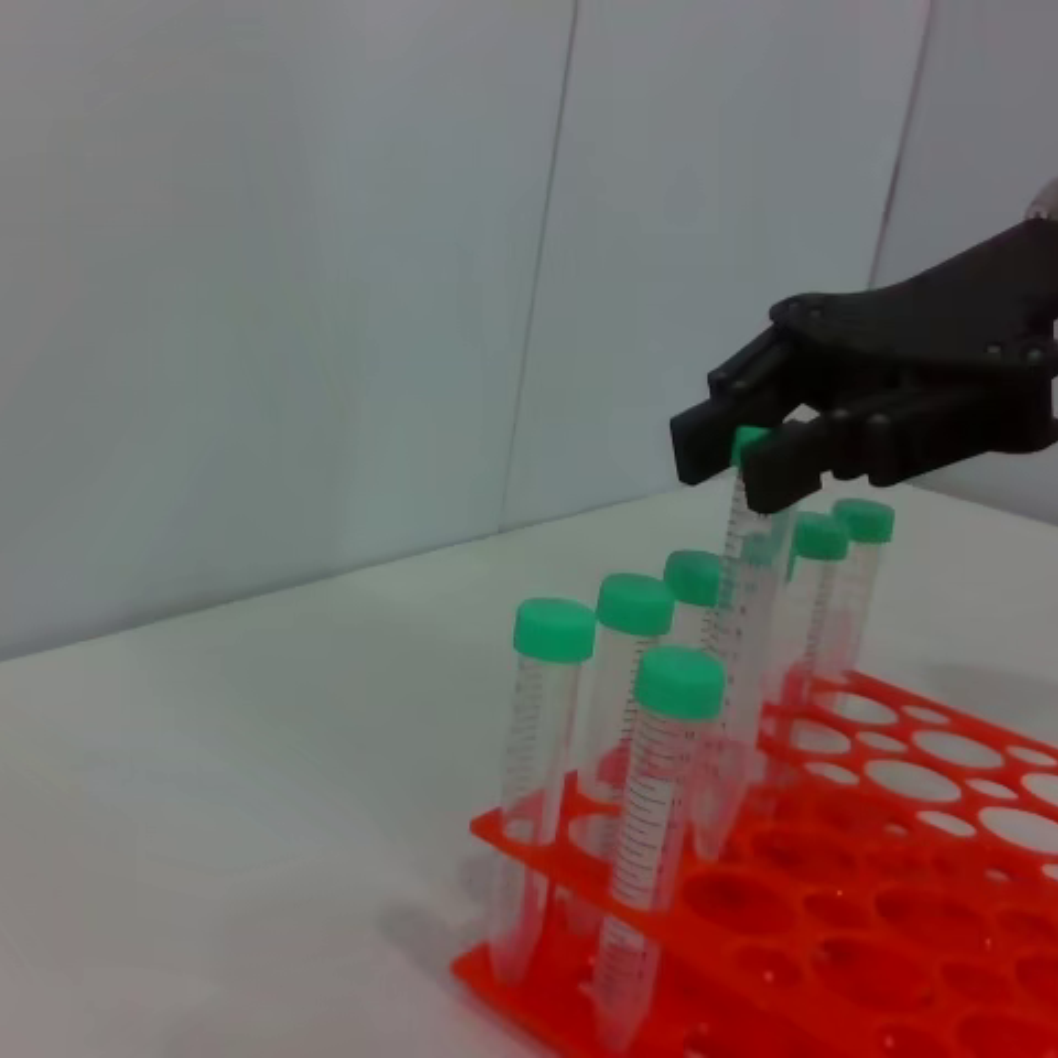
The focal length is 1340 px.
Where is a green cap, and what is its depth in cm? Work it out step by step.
Pixel: (682, 682)
Endpoints: (637, 674), (724, 691)
Span in the image = √((724 - 637)² + (691 - 674)²) = 89 px
Physical span ≈ 2.1 cm
Distance from the camera = focal length × physical span / span in the image = 1340 × 2.1 / 89 = 31.6 cm
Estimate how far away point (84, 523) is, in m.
0.568
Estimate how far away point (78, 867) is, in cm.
42.6
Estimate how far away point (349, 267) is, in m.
0.615
